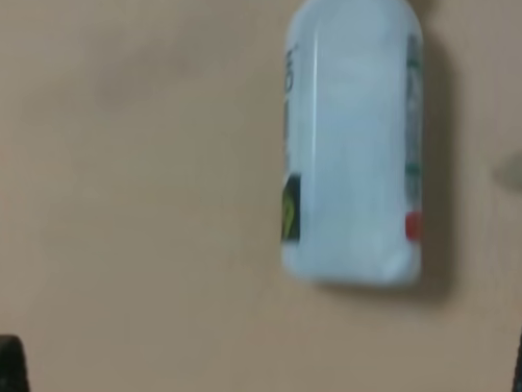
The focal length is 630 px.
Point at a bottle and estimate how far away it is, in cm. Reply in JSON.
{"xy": [353, 49], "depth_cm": 25.0}
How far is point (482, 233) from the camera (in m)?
0.29
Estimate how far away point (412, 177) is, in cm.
25.0
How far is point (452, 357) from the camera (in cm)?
28.4
